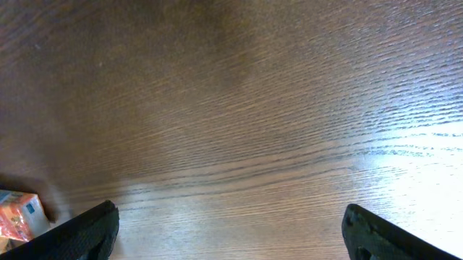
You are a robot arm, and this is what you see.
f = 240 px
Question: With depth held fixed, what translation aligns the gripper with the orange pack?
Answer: Left by 0.228m; down by 0.132m.

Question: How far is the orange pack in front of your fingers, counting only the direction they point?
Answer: Approximately 0.118m.

